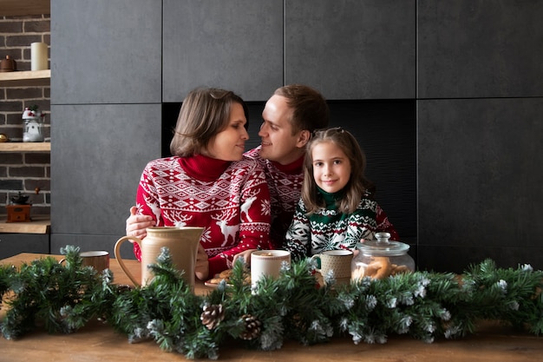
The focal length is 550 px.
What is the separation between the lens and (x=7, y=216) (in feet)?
11.4

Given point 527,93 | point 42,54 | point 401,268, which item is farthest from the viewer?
point 42,54

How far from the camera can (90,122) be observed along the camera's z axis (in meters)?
3.18

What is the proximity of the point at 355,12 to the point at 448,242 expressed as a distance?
1314 millimetres

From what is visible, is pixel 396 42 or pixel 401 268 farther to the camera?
pixel 396 42

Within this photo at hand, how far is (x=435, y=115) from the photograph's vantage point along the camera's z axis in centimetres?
286

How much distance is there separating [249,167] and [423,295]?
1.03 m

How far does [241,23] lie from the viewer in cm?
302

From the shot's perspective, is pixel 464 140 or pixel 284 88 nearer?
pixel 284 88

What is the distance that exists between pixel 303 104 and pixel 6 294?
48.6 inches

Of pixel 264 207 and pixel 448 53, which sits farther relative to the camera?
pixel 448 53

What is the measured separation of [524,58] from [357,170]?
1.49m

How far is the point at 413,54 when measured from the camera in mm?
2869

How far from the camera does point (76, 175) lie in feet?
10.5

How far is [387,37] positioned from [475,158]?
783 mm

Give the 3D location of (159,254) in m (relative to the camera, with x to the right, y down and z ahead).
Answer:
(-0.23, 0.15, 1.11)

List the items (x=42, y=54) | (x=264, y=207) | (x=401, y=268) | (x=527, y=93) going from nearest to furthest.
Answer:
1. (x=401, y=268)
2. (x=264, y=207)
3. (x=527, y=93)
4. (x=42, y=54)

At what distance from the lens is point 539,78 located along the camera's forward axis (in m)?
2.78

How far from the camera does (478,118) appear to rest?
112 inches

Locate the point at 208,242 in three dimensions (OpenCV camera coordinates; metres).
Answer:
(-0.21, 0.20, 1.80)

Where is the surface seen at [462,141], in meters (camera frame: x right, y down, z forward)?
(1.00, -0.21, 2.85)

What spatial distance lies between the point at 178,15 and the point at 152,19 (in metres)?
0.16

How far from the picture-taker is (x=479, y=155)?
112 inches
